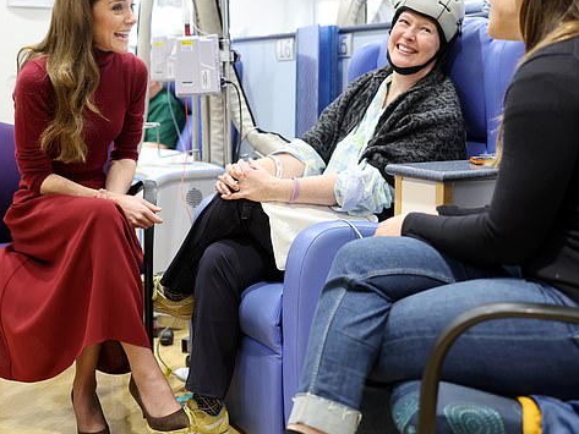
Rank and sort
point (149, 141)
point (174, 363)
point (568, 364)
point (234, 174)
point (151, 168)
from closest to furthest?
point (568, 364) < point (234, 174) < point (174, 363) < point (151, 168) < point (149, 141)

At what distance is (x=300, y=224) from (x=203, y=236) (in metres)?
0.37

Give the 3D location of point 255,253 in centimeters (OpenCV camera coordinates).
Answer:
(-10, 10, 231)

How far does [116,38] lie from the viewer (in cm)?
240

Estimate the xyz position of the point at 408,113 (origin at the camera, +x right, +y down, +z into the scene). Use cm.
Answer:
(32, -28, 225)

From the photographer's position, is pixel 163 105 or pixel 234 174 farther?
pixel 163 105

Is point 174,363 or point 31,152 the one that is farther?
point 174,363

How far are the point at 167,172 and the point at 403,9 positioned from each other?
53.3 inches

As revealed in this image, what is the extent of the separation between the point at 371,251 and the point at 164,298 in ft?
3.69

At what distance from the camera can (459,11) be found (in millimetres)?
2300

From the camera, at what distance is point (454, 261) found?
4.93ft

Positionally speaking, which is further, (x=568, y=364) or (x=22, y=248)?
(x=22, y=248)

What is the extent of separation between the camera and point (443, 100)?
221 centimetres

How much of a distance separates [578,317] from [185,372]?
5.86 ft

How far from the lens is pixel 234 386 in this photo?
2.38 metres

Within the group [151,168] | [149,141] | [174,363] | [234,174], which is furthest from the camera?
[149,141]

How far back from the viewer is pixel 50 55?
2339mm

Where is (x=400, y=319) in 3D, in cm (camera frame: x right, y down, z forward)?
(19, 17, 139)

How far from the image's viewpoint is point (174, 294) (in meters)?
2.44

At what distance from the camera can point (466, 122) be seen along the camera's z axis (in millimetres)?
2317

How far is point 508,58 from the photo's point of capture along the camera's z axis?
7.04ft

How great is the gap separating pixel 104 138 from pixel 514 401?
1537 millimetres

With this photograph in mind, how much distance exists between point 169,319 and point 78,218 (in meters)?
1.13
